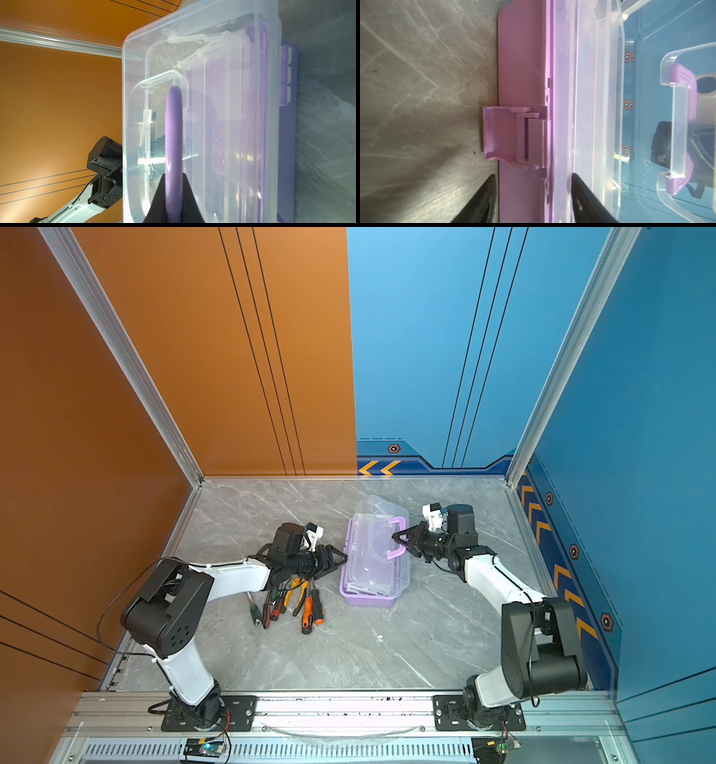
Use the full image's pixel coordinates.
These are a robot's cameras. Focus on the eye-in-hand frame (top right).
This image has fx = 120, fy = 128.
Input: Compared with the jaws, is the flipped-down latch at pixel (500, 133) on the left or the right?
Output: left
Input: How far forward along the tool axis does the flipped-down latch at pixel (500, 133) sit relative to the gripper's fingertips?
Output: 36 mm
